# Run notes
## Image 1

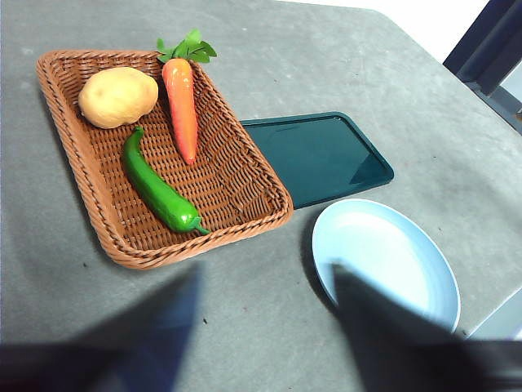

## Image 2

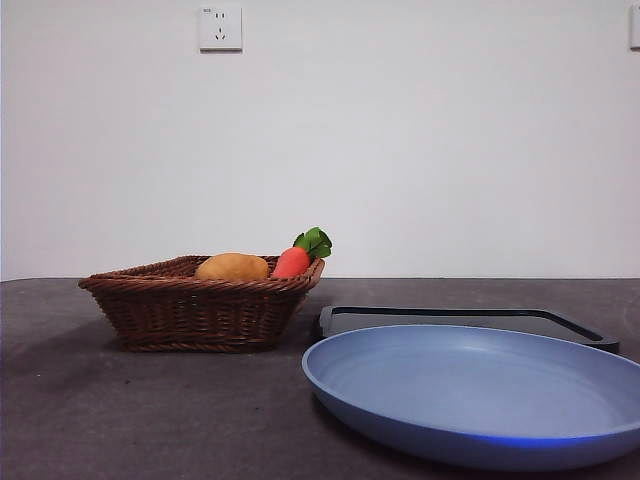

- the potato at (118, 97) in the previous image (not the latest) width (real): 6.5 cm
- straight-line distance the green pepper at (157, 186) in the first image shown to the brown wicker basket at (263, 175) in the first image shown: 11.6 cm
